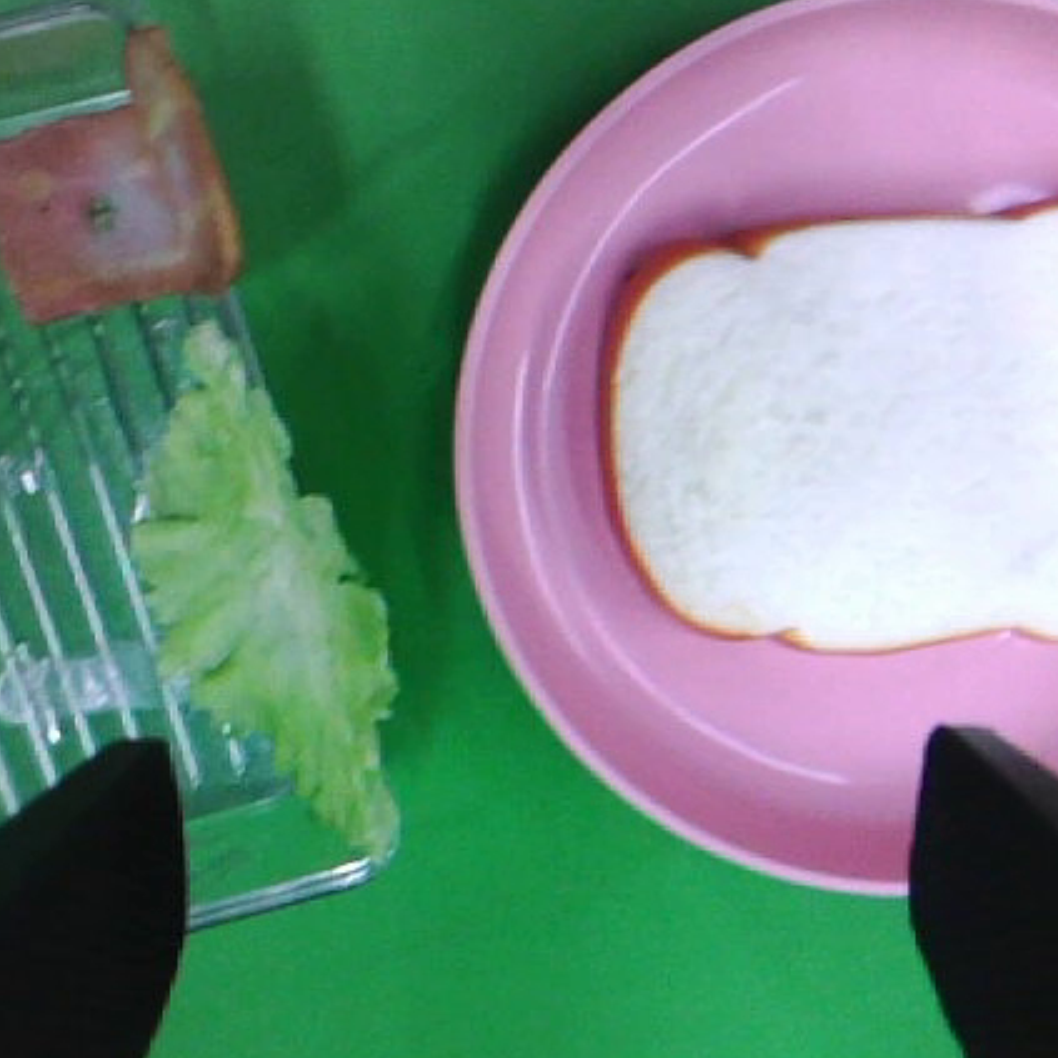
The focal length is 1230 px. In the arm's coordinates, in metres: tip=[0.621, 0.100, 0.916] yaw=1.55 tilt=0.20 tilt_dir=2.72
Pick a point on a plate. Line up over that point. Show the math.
Plate: pixel (529, 451)
Going straight down, the gripper lands at: (477, 517)
Gap right in the picture: about 0.013 m
Gap up in the picture: about 0.011 m
Picture right, in the arm's axes = (cos(yaw), sin(yaw)) = (cos(1.55), sin(1.55)) = (0.021, 1.000)
Picture up, in the arm's axes = (-sin(yaw), cos(yaw)) = (-1.000, 0.021)
Move = gap right * picture right + gap up * picture up = 0.013 * (0.021, 1.000) + 0.011 * (-1.000, 0.021) = (-0.011, 0.013) m
Target = tip + move = (0.621, 0.100) + (-0.011, 0.013) = (0.610, 0.113) m
Length of the move = sqrt((-0.011)^2 + 0.013^2) = 0.017 m
Already lined up (within 0.02 m)? 0.017 < 0.02, so yes
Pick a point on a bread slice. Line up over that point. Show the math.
Bread slice: pixel (901, 428)
Going straight down, the gripper lands at: (477, 517)
Gap right in the picture: about 0.095 m
Gap up in the picture: about 0.020 m
Picture right, in the arm's axes = (cos(yaw), sin(yaw)) = (cos(1.55), sin(1.55)) = (0.021, 1.000)
Picture up, in the arm's axes = (-sin(yaw), cos(yaw)) = (-1.000, 0.021)
Move = gap right * picture right + gap up * picture up = 0.095 * (0.021, 1.000) + 0.020 * (-1.000, 0.021) = (-0.018, 0.095) m
Target = tip + move = (0.621, 0.100) + (-0.018, 0.095) = (0.603, 0.195) m
Length of the move = sqrt((-0.018)^2 + 0.095^2) = 0.097 m
Already lined up (within 0.02 m)? 0.097 >= 0.02, so no
